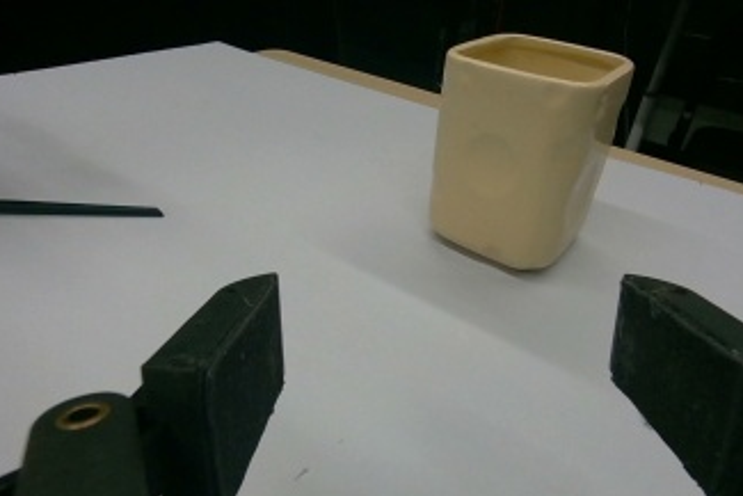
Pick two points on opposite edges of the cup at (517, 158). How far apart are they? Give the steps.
Real size ~ 13.4 cm
Edge pixels: (494, 261), (545, 39)
Apparent size = sqrt((545 - 494)**2 + (261 - 39)**2) = 228 px
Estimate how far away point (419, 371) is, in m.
0.23
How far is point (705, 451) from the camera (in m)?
0.07
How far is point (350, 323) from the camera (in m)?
0.25
